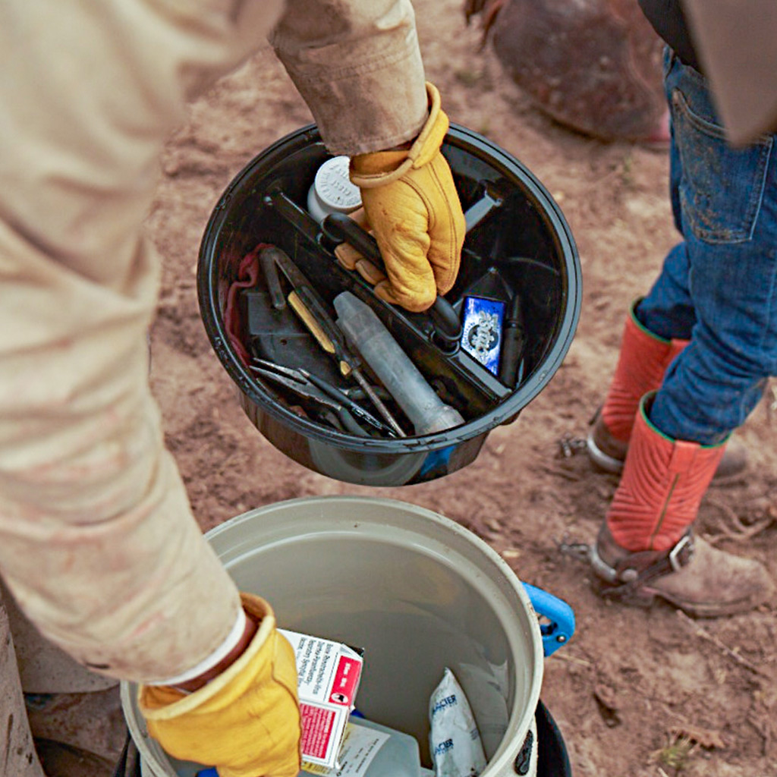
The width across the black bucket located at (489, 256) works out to 11.5 inches.
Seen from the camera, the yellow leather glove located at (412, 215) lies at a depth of 43.2 inches.
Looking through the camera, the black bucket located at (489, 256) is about 47.1 inches away.
